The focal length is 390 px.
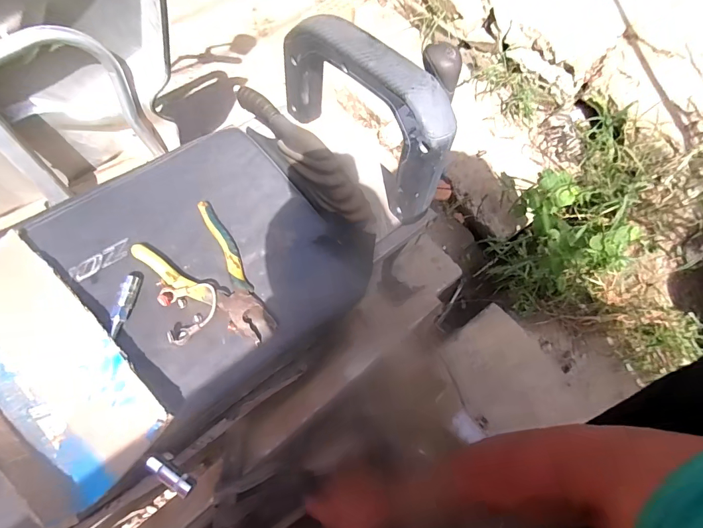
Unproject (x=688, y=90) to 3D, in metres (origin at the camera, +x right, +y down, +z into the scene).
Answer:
(1.203, -0.620, 1.378)

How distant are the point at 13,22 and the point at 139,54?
217 mm

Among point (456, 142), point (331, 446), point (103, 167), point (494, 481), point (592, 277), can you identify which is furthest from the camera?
point (456, 142)

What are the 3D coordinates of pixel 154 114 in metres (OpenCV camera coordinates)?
(-0.488, -0.370, 0.953)

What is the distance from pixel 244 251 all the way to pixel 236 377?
0.489 feet

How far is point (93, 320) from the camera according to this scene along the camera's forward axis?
0.41 meters

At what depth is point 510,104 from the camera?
156.3 centimetres

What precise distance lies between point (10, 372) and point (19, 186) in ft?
2.55

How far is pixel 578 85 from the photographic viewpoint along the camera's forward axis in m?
1.52

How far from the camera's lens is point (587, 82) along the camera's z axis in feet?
4.94

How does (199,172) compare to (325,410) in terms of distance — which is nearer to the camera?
(199,172)

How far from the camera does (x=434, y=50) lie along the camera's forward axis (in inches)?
16.99

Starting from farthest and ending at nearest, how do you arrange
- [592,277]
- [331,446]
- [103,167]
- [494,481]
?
[592,277], [103,167], [331,446], [494,481]

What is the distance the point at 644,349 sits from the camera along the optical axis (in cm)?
107.9

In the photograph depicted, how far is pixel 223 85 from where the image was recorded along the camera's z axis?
1608mm

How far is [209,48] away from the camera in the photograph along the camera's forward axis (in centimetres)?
168.1

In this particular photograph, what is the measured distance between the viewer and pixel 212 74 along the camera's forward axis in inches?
64.37

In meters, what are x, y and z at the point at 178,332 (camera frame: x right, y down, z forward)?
(-0.188, 0.074, 0.417)

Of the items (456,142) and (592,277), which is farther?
(456,142)

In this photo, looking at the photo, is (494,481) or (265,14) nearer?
(494,481)

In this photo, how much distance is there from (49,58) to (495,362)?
130.2 centimetres

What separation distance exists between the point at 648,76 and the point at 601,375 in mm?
1153

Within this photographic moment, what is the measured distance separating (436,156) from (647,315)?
1.06m
